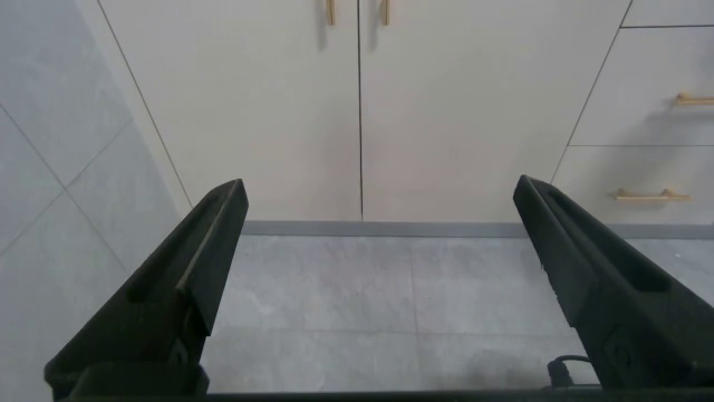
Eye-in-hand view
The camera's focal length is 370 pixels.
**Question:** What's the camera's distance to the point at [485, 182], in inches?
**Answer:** 32.4in

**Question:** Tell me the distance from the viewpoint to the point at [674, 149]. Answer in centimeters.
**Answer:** 75.0cm

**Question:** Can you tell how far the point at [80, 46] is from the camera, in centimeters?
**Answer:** 57.4cm

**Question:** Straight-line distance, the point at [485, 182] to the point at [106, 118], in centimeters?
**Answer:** 76.7cm

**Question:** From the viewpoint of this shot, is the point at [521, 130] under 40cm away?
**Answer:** no

